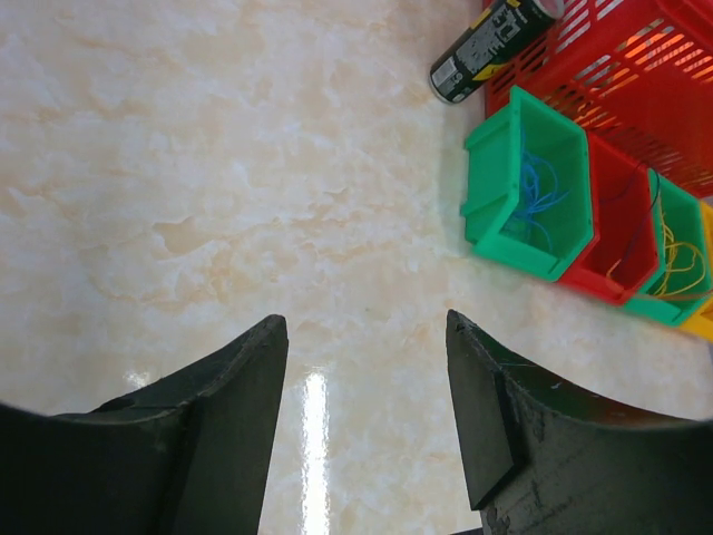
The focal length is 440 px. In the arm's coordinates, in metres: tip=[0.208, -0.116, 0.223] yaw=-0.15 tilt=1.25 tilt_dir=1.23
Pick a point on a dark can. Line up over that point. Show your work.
Dark can: at (508, 25)
Going straight down, the gripper lands at: (228, 372)
Error right in the image ≈ 0.206 m
Error up in the image ≈ 0.329 m
Image right, in the arm's axes = (cos(yaw), sin(yaw)) = (cos(-0.15), sin(-0.15)) = (0.989, -0.149)
Image up, in the arm's axes = (-sin(yaw), cos(yaw)) = (0.149, 0.989)
Move = error right * image right + error up * image up = 0.206 * (0.989, -0.149) + 0.329 * (0.149, 0.989) = (0.253, 0.295) m
Goal = tip + move = (0.208, -0.116) + (0.253, 0.295) = (0.461, 0.179) m
Distance to move = sqrt(0.253^2 + 0.295^2) = 0.389 m
Lined up before moving (within 0.02 m)? 0.389 >= 0.02, so no
